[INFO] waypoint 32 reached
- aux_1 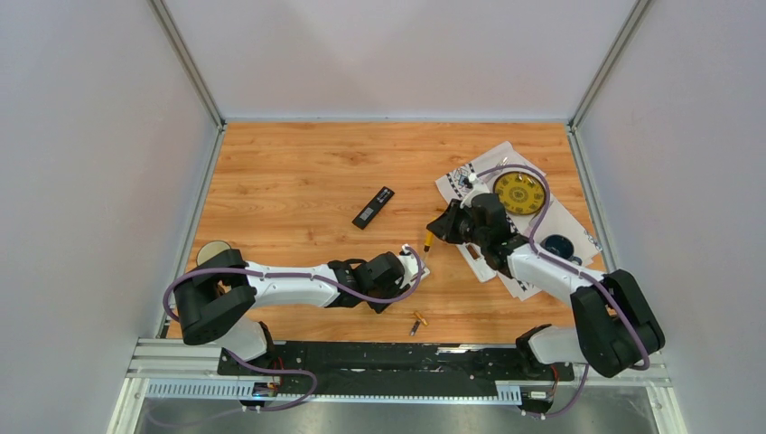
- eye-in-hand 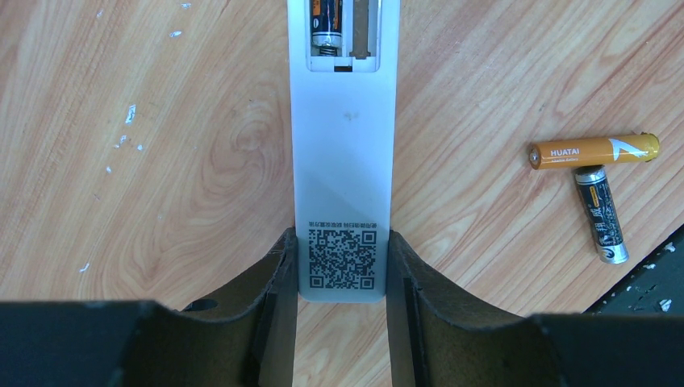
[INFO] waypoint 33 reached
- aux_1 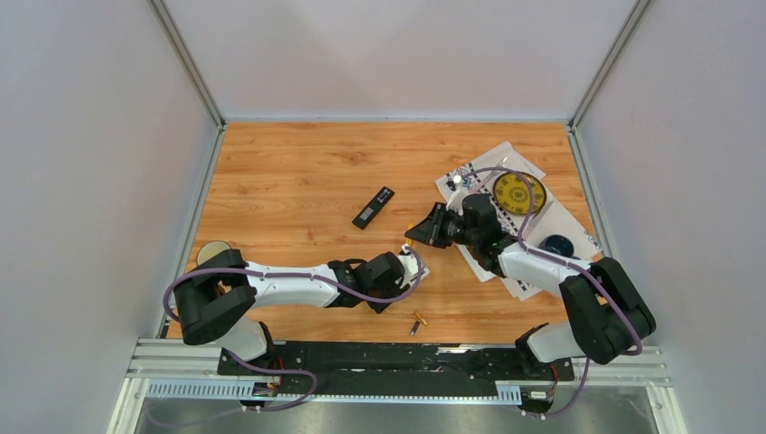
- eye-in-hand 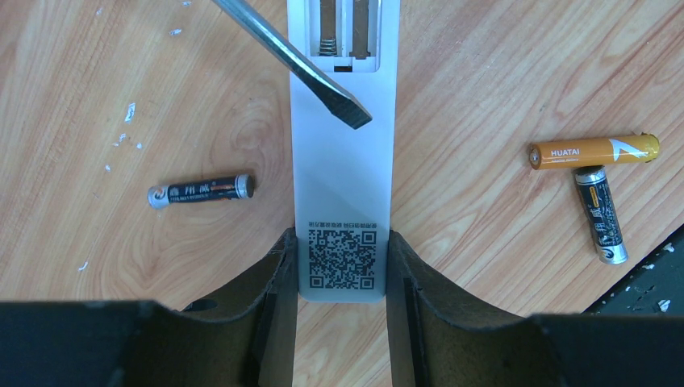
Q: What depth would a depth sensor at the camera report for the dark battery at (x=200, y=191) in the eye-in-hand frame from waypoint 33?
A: 14.3 cm
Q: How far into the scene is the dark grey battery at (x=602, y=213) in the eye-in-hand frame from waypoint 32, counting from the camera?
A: 13.5 cm
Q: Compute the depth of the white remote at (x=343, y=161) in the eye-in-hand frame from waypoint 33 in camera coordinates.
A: 12.0 cm
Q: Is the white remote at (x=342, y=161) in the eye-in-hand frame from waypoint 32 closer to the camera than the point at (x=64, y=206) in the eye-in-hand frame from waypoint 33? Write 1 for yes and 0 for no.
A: 1
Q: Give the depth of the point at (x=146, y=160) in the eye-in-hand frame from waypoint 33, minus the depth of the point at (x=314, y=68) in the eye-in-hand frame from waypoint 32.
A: 3.4 cm
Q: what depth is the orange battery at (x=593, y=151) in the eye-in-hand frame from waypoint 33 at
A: 12.8 cm
